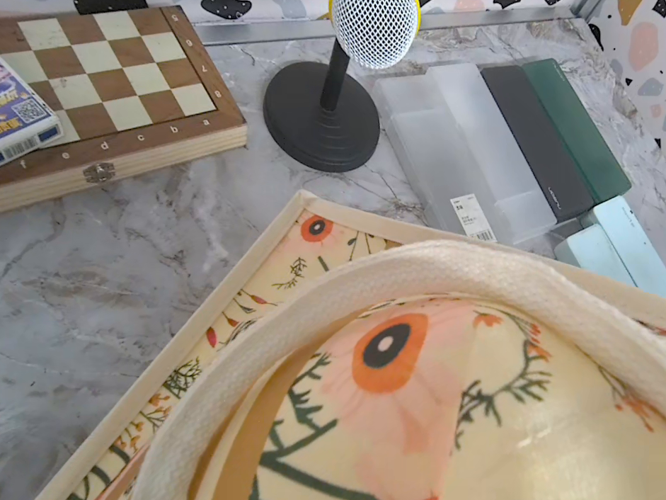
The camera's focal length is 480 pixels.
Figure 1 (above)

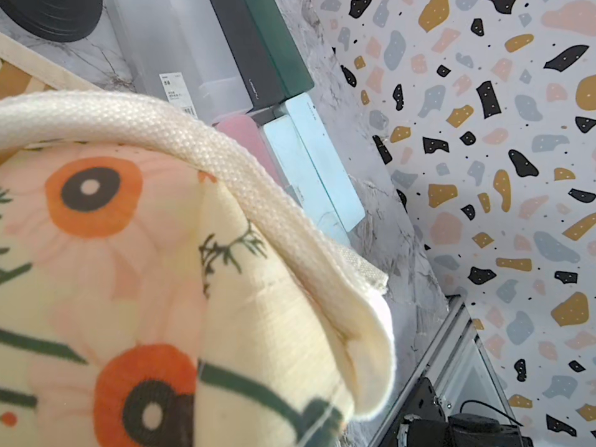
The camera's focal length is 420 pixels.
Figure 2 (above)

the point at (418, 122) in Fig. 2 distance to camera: 793 millimeters
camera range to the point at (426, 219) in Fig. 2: 859 millimeters
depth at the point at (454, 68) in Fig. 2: 736 millimeters
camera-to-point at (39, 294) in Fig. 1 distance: 383 millimeters
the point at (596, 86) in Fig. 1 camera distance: 665 millimeters
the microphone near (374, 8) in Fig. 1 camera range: 282 millimeters
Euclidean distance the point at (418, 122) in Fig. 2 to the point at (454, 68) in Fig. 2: 100 millimeters
